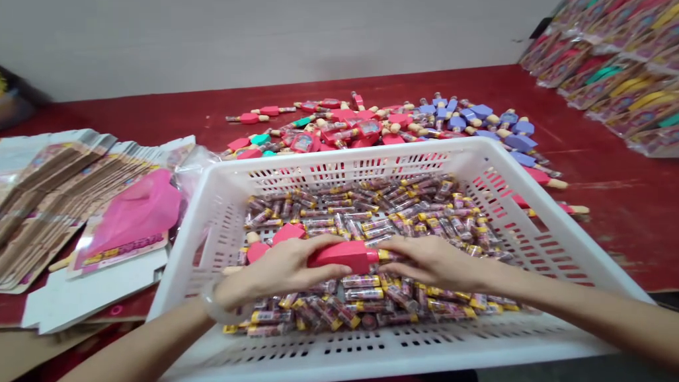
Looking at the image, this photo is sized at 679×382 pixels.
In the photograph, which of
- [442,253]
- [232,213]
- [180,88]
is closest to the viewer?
[442,253]

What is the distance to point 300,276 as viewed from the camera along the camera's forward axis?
23.2 cm

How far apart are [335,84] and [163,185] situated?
957 millimetres

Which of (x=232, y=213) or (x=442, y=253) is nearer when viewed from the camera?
(x=442, y=253)

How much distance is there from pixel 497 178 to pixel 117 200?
0.967 m

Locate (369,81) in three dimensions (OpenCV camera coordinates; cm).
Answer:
(15.2, -72.8, 100.7)

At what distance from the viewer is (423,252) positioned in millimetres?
252

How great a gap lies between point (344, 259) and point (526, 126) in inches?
32.80

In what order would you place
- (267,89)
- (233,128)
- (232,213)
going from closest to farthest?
1. (232,213)
2. (233,128)
3. (267,89)

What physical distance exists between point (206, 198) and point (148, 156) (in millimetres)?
521

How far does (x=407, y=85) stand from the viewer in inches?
37.90

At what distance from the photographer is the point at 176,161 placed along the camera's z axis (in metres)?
0.662

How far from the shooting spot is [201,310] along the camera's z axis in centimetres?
21.8

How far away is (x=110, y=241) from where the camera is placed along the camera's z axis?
0.495 m

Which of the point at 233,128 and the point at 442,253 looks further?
the point at 233,128

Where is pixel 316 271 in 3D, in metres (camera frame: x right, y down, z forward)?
(-0.027, 0.121, 0.243)

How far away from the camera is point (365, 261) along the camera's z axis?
0.268 metres

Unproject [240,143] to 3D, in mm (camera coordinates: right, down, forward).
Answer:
(-339, -214, 690)

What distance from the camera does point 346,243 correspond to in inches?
10.49

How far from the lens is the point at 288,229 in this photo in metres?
0.482

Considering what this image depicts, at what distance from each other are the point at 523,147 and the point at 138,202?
1101 millimetres

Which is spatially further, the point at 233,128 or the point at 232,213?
the point at 233,128

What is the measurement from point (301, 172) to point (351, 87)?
779 mm
